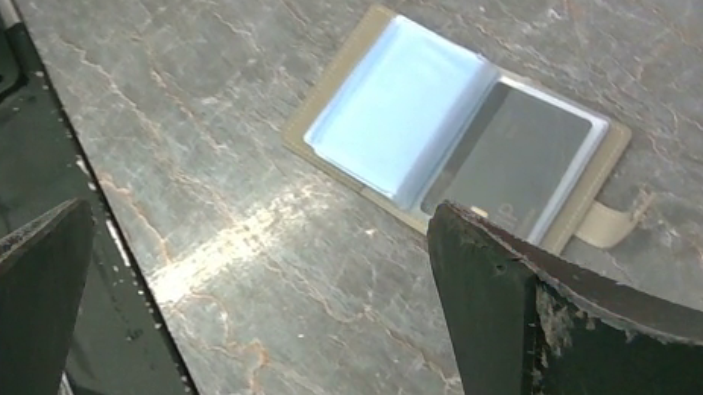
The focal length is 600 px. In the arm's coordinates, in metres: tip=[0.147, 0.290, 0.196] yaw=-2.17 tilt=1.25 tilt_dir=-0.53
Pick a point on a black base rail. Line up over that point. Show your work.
Black base rail: pixel (11, 128)
Going straight down, the gripper lands at: (331, 294)
Offset right in the image ≈ -0.207 m
Offset up in the image ≈ 0.114 m
Image right, in the arm's axes = (cos(yaw), sin(yaw)) = (cos(-2.17), sin(-2.17)) = (-0.564, -0.826)
Image up, in the arm's axes = (-sin(yaw), cos(yaw)) = (0.826, -0.564)
Move = offset right × image right + offset up × image up = -0.207 × (-0.564, -0.826) + 0.114 × (0.826, -0.564) = (0.211, 0.107) m
Target = tip + move = (0.147, 0.290) + (0.211, 0.107) = (0.358, 0.397) m
Distance to move = √(0.211² + 0.107²) = 0.237 m
Already lined up (within 0.02 m)? 0.237 ≥ 0.02, so no
